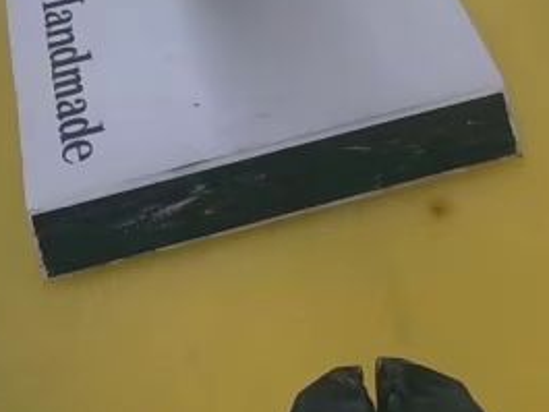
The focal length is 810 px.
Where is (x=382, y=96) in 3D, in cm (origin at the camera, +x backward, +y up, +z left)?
(-14.9, 1.9, -1.9)

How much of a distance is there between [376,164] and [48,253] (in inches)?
2.35

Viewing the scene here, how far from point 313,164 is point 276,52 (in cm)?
2.7

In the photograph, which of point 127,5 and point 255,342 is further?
point 127,5

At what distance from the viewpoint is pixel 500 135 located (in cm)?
14.7

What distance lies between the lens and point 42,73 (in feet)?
0.541

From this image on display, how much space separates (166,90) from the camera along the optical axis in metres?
0.157

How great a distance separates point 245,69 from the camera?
0.158 meters

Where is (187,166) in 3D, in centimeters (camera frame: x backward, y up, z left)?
(-14.6, 0.7, 1.5)

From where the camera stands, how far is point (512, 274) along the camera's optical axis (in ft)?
0.441

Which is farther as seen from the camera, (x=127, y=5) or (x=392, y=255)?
(x=127, y=5)

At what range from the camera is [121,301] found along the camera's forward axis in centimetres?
14.3

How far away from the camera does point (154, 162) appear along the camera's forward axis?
0.147 meters

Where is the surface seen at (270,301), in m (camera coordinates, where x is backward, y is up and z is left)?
(-0.139, -0.016, 0.001)

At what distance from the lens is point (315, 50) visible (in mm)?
159

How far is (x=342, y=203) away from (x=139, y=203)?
36mm

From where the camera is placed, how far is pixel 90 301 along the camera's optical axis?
0.474 ft

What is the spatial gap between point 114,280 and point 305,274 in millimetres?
34

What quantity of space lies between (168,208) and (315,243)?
0.026m

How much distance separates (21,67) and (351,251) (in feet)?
0.249
